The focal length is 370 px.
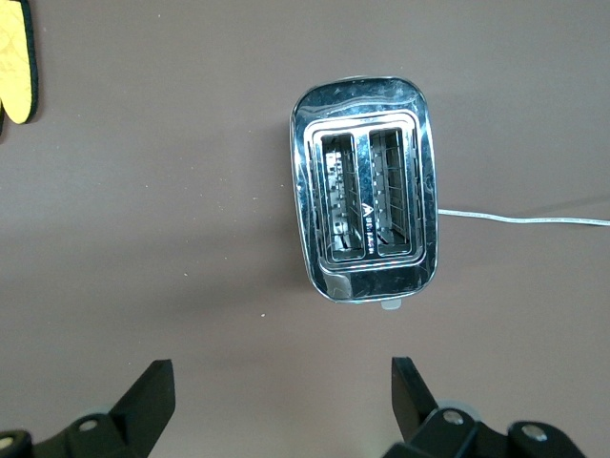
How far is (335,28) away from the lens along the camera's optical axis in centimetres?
54.1

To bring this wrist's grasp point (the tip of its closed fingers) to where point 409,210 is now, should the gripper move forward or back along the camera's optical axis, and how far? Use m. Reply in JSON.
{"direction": "forward", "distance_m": 0.253}

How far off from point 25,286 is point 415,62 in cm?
73.6

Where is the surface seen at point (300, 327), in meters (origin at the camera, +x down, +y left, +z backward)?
(0.164, 0.011, -0.622)

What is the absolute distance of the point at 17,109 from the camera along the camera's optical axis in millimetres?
574

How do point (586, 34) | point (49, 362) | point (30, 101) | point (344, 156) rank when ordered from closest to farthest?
point (344, 156) < point (586, 34) < point (30, 101) < point (49, 362)

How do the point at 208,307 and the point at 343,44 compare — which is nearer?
the point at 343,44

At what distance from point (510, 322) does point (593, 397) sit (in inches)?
7.92

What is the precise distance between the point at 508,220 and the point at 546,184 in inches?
3.10

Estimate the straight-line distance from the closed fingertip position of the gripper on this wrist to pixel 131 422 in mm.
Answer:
66

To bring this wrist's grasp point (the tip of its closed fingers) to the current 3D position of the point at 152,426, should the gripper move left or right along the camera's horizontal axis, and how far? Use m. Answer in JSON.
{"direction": "left", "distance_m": 0.045}

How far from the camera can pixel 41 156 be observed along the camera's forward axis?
0.590 meters

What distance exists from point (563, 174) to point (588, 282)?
0.184 meters

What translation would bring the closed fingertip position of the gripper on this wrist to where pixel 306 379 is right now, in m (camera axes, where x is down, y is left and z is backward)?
(0.198, -0.009, -0.474)

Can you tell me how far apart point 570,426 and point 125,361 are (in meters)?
0.784

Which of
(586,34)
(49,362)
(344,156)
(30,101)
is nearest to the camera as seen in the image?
(344,156)

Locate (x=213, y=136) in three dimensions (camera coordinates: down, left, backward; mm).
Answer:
(-146, 146, -574)

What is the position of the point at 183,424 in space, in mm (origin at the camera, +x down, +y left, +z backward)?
(350, 224, -662)

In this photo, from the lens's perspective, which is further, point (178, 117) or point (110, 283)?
point (110, 283)

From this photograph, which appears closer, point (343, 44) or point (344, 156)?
point (344, 156)

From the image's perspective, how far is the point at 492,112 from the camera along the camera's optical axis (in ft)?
1.812

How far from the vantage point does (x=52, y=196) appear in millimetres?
599

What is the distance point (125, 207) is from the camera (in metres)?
0.598

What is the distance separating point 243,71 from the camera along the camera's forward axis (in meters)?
0.556

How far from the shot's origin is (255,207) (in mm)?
589

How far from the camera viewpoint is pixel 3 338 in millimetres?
645

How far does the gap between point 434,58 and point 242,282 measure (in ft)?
1.496
